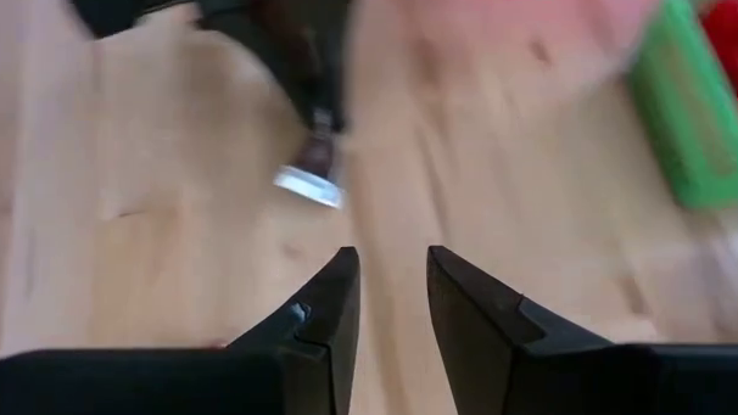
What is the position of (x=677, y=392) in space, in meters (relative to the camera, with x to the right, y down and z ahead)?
(0.029, 0.017, 0.037)

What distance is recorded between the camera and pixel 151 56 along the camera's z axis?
234 millimetres

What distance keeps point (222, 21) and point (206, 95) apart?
0.068 m

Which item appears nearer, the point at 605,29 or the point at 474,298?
the point at 474,298

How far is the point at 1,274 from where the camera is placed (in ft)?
0.652

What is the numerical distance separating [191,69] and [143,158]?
6.0cm

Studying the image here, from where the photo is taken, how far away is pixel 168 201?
208mm

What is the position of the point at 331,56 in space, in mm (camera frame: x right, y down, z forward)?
(-17, -69, 180)

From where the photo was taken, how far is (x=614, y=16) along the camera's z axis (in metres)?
0.237

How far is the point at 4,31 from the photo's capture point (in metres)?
0.241

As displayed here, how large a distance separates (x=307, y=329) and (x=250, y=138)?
0.174 m

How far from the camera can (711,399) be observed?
0.124 ft

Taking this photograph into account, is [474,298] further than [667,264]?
No

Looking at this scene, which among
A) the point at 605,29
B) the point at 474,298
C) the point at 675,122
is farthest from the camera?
the point at 605,29

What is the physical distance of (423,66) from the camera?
229mm

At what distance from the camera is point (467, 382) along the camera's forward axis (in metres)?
0.079

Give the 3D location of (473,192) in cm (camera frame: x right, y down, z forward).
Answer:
(5.4, -0.8, 20.7)

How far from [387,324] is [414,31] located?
6.65 inches

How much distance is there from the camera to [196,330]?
190 mm

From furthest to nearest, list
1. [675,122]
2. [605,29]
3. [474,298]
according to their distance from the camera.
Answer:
[605,29] → [675,122] → [474,298]

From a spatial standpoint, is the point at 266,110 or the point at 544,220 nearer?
the point at 544,220

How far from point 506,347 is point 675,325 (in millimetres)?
177

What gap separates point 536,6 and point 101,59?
0.873ft
